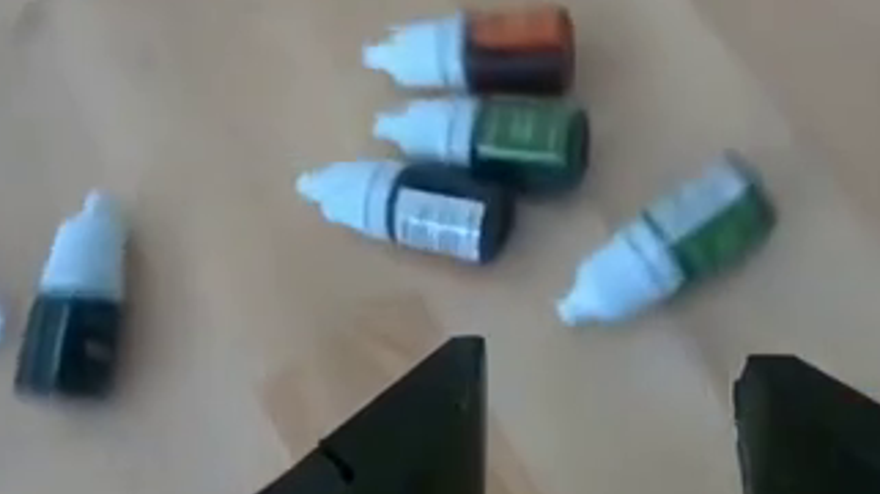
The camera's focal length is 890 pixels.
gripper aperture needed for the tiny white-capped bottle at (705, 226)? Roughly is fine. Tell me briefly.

Around 17 mm, I'd say.

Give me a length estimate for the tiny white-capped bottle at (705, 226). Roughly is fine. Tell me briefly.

49 mm, roughly.

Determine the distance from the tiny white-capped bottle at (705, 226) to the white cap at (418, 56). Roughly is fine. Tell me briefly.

About 76 mm apart.

